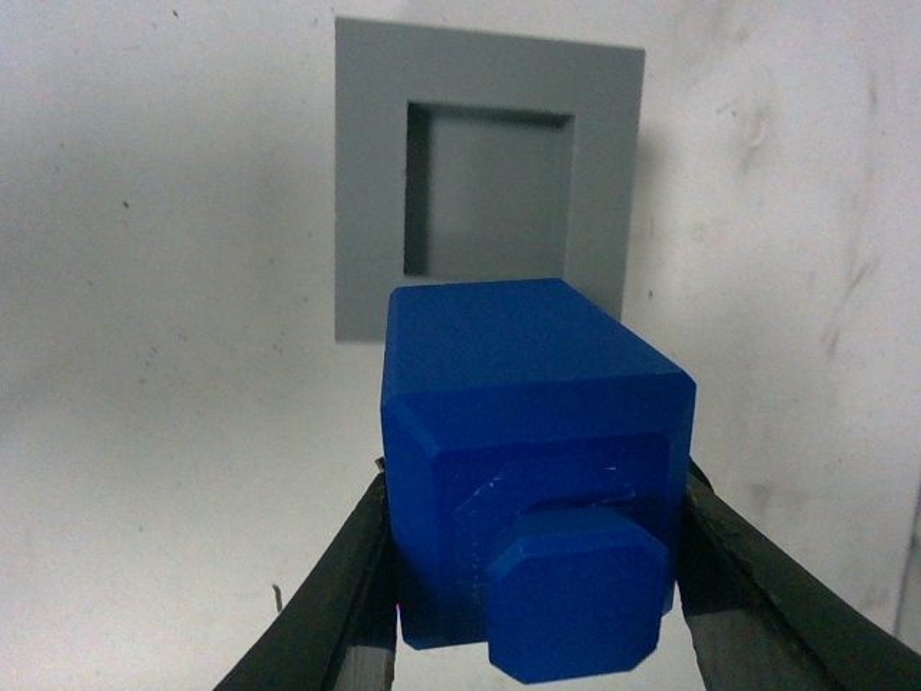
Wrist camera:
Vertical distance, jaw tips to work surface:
16.2 centimeters.
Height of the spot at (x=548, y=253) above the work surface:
7.5 centimeters.
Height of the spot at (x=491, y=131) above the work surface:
6.9 centimeters.
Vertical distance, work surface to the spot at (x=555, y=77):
8.2 centimeters.
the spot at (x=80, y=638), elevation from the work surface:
0.0 centimeters.
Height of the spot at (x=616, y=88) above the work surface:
8.1 centimeters.
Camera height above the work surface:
25.4 centimeters.
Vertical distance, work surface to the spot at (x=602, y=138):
8.0 centimeters.
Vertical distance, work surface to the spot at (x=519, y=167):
6.9 centimeters.
